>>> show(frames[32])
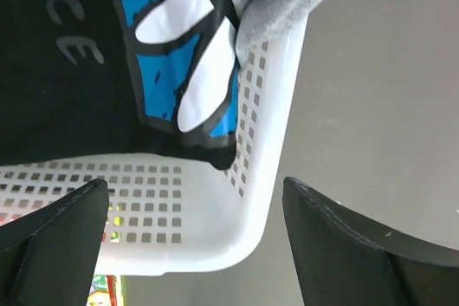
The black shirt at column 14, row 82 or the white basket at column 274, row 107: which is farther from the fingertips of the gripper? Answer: The black shirt.
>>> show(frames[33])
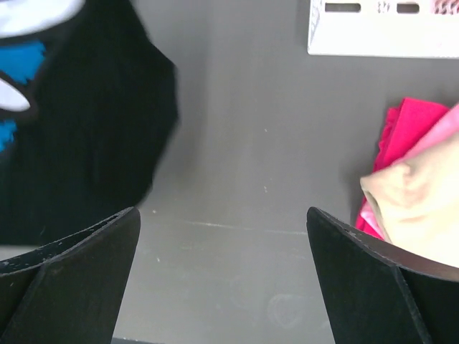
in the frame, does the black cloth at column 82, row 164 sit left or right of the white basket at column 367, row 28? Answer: Left.
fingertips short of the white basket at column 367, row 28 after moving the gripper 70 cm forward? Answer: No.
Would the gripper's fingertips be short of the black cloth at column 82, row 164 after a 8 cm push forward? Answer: Yes.
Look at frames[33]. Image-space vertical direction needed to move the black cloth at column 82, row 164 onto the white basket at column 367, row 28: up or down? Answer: Up.
